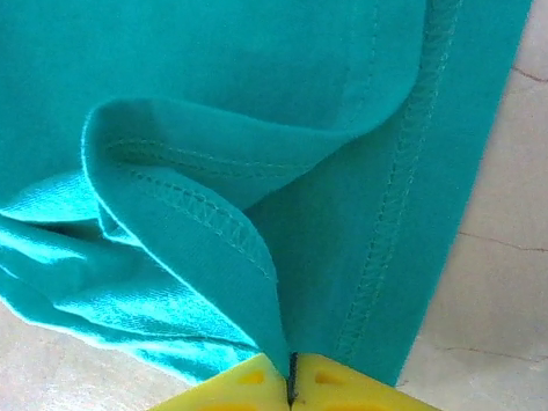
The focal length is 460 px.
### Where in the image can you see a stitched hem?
210,161

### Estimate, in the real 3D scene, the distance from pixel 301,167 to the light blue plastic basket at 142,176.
Light blue plastic basket not visible

